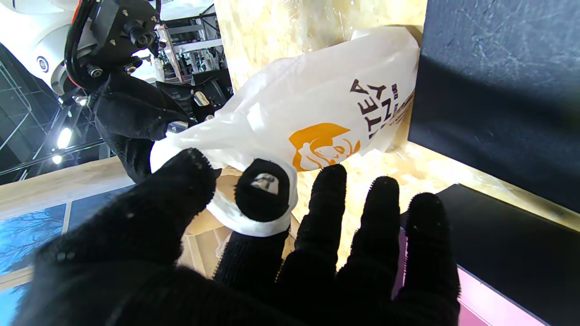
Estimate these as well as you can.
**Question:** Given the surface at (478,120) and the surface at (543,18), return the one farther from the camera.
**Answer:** the surface at (478,120)

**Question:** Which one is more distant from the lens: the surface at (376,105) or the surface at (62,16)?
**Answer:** the surface at (62,16)

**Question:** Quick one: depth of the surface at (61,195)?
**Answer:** about 74.2 centimetres

